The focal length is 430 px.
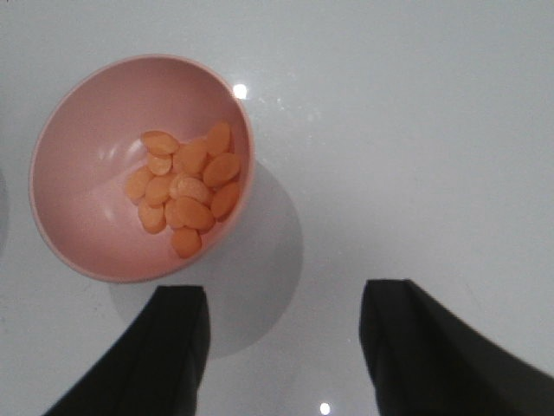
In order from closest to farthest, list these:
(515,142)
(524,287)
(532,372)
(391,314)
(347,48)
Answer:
(532,372), (391,314), (524,287), (515,142), (347,48)

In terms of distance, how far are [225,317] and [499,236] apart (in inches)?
6.87

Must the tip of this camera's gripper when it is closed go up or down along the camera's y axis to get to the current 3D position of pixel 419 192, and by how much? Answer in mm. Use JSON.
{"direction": "up", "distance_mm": 35}

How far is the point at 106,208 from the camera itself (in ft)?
0.91

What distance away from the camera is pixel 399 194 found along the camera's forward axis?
275 mm

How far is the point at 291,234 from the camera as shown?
278 millimetres

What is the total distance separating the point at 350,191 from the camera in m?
0.28

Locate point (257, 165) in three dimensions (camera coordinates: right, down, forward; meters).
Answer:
(-0.012, -0.023, 0.295)

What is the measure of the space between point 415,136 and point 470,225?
67 mm

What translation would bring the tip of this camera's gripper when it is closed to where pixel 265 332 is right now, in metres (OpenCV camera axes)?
(-0.009, 0.051, 0.147)

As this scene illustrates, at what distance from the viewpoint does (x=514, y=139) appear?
10.76 inches

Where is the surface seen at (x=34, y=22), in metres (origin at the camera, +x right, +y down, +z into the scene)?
(-0.208, -0.152, 0.371)

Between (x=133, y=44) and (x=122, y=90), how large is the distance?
0.10m

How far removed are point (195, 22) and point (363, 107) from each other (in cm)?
15.4

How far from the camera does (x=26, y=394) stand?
0.906 ft

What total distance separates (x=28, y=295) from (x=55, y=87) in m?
0.16

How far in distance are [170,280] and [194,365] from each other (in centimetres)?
19.3

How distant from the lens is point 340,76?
1.005 ft

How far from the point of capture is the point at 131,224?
28.3 cm

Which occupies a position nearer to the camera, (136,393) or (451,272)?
(136,393)

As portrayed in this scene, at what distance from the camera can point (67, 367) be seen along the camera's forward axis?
27.7 cm

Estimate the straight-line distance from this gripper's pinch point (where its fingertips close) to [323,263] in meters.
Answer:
0.16

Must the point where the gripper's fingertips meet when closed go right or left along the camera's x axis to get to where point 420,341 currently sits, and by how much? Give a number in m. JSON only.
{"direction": "right", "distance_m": 0.028}

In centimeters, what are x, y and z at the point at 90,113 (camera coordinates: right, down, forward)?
(-11.4, -5.2, 26.5)

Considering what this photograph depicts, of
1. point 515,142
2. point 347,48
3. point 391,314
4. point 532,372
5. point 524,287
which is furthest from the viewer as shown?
point 347,48

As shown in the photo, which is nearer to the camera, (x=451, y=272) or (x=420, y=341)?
(x=420, y=341)

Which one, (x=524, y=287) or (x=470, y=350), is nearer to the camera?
(x=470, y=350)
